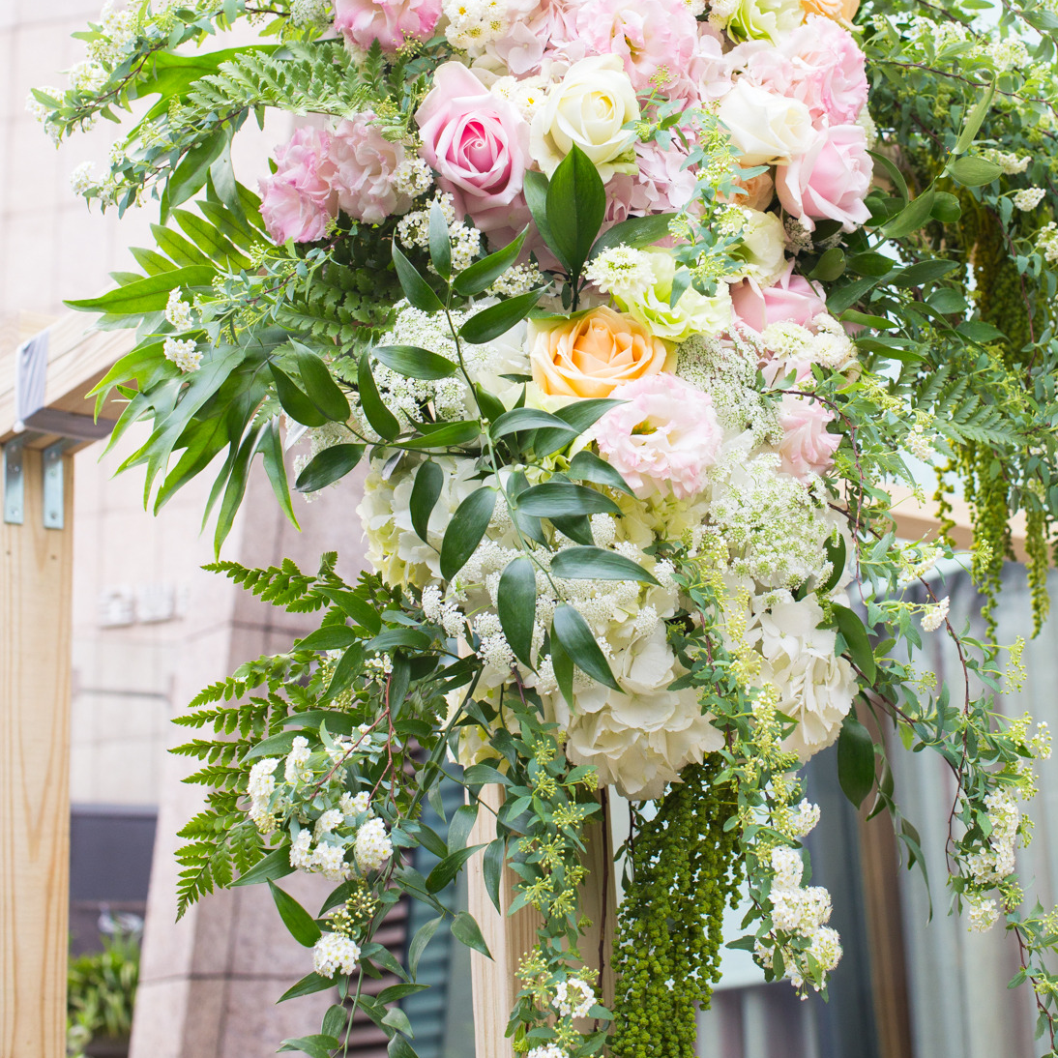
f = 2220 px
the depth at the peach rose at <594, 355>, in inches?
38.8 inches
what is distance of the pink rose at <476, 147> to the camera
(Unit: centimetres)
101.5 centimetres
